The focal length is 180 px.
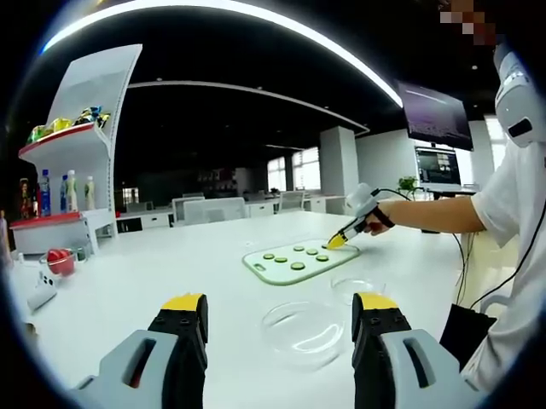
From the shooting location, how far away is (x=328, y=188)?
4.688m

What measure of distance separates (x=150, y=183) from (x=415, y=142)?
6474 mm

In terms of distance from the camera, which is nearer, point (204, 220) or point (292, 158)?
point (204, 220)

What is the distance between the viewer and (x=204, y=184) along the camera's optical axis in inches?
154.00

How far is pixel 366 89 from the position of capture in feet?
8.824

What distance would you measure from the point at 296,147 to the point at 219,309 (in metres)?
5.356

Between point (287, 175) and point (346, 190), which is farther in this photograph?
point (287, 175)

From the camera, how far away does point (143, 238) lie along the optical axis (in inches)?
27.15

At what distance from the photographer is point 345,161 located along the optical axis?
14.029ft

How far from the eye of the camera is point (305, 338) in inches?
6.87

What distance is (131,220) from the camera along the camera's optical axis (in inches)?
71.75

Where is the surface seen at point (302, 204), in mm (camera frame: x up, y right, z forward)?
(59, 407, 3023)

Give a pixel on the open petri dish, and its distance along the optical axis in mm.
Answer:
(304, 325), 201 mm

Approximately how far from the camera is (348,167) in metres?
4.340

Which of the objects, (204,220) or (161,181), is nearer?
(204,220)

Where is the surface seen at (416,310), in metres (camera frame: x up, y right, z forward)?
(-0.150, 0.202, 0.171)

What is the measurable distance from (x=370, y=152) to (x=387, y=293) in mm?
5387

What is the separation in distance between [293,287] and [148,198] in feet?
13.447
